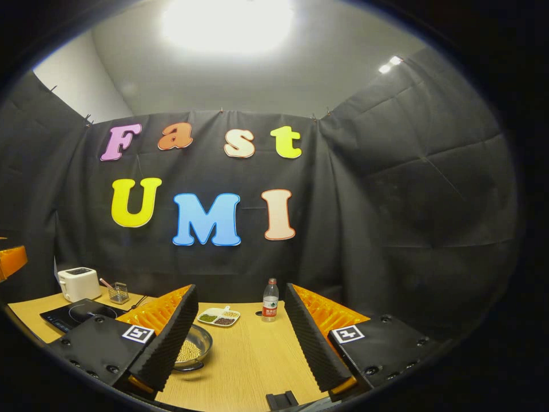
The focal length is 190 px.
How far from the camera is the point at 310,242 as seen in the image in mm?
995

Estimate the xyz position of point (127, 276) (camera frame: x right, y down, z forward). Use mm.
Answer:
(-777, 438, 693)

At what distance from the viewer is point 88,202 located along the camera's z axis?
688mm

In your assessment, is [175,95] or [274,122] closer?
[274,122]

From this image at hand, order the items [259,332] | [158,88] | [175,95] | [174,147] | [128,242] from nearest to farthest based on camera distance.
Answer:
1. [259,332]
2. [128,242]
3. [174,147]
4. [158,88]
5. [175,95]

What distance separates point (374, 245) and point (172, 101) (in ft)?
9.570

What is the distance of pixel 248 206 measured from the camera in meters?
0.980

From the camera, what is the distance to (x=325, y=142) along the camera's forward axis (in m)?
1.177

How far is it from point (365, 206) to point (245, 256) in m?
0.663

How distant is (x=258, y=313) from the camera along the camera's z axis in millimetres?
697

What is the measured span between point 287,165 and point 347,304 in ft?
3.092

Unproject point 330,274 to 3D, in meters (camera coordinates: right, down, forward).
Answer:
(0.327, 0.423, 0.932)

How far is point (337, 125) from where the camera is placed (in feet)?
3.500

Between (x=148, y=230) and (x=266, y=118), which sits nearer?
(x=148, y=230)

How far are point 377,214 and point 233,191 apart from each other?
74.4 cm

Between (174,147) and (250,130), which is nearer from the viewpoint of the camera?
(174,147)

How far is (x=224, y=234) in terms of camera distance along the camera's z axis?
2.965 feet

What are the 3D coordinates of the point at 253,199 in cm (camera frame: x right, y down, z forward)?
(-11.3, -3.7, 99.7)

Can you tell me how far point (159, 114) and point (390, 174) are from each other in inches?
59.47

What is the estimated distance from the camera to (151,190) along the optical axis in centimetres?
84.9

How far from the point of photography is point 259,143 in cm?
112.9

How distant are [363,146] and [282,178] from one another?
514 millimetres

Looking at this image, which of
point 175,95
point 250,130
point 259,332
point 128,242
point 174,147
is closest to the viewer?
point 259,332
